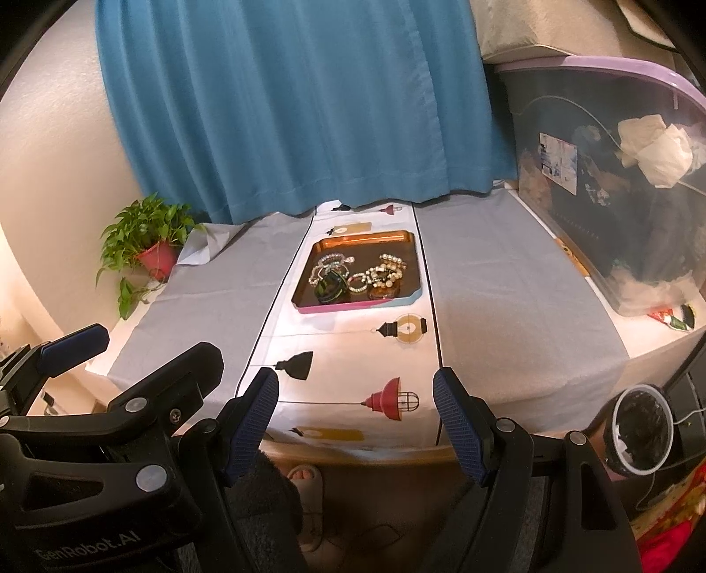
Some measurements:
From the lens, pixel <248, 199> is about 854 mm away.
The distance from pixel <229, 261> to pixel <311, 79> is 592 mm.
The extra depth of pixel <266, 227> over pixel <311, 79> is 333 mm.
The image puts pixel <378, 80> at a depth of 536 mm.
